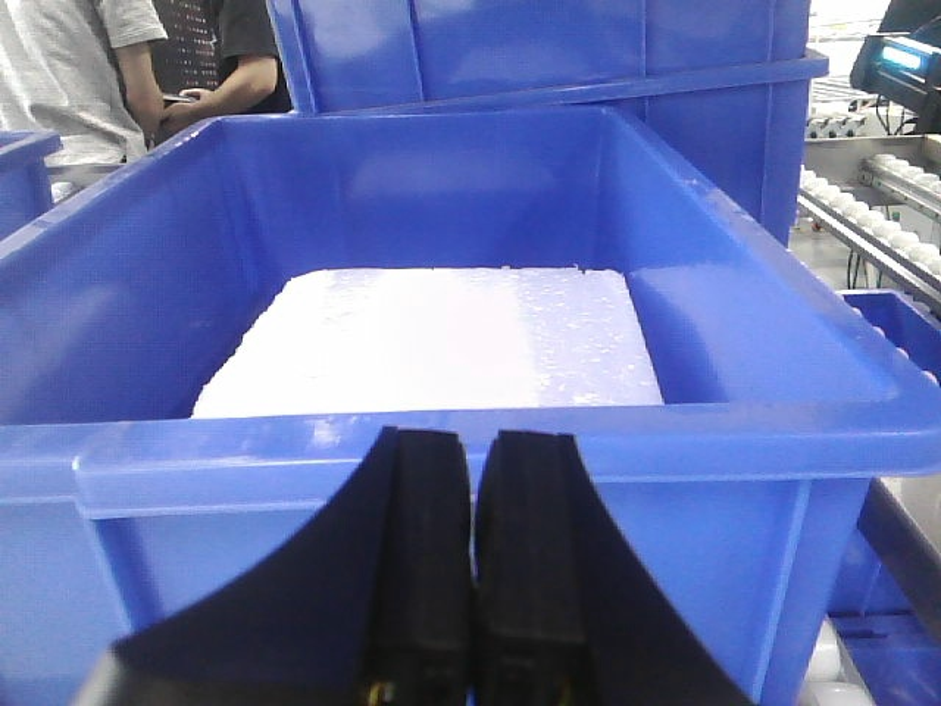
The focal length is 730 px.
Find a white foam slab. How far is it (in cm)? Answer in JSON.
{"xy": [347, 339], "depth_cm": 44.3}
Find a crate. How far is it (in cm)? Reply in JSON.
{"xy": [732, 484], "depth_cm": 21.2}
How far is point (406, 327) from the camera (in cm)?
45.7
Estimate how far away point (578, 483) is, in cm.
10.7
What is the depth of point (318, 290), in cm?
51.1
